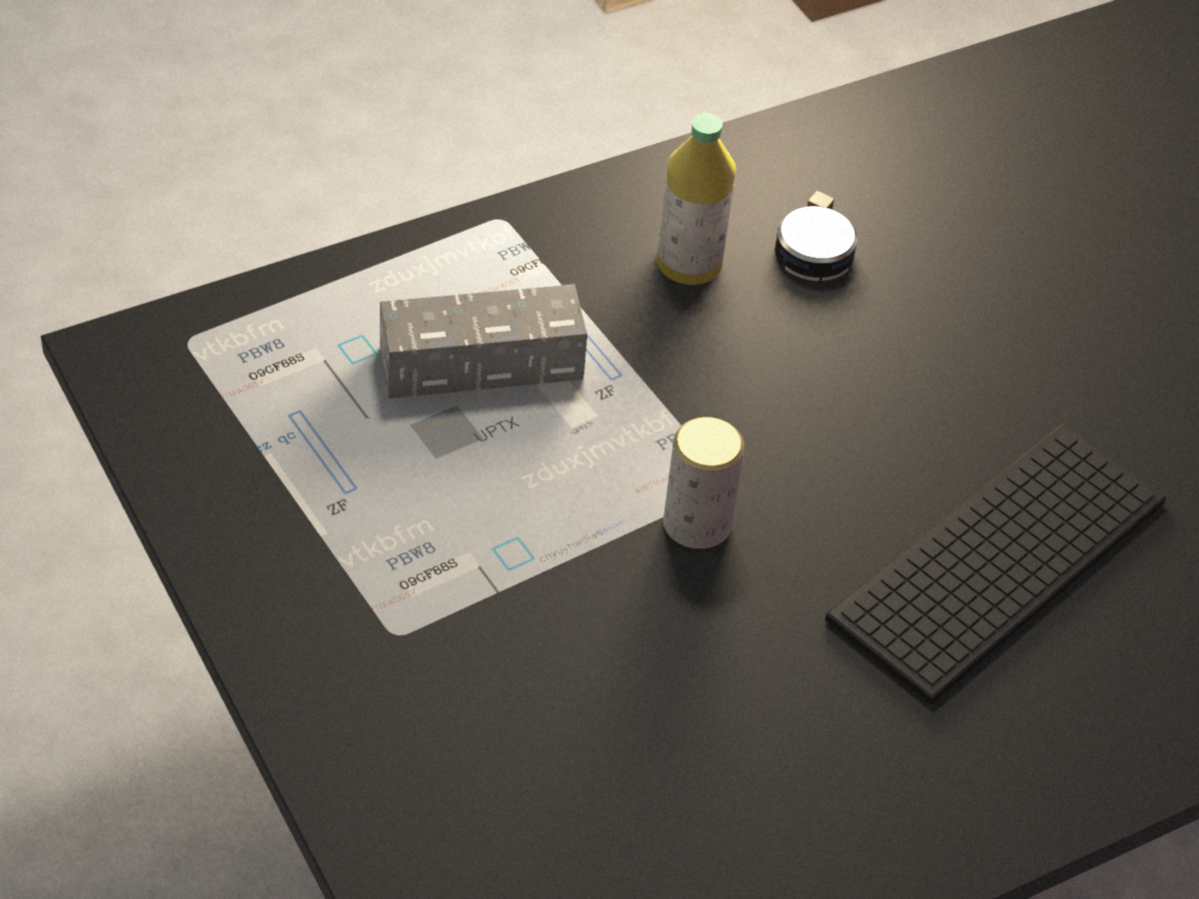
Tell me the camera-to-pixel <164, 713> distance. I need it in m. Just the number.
2.89
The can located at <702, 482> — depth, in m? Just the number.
2.26
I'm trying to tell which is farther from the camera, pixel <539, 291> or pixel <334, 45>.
pixel <334, 45>
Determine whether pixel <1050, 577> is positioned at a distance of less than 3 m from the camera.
yes
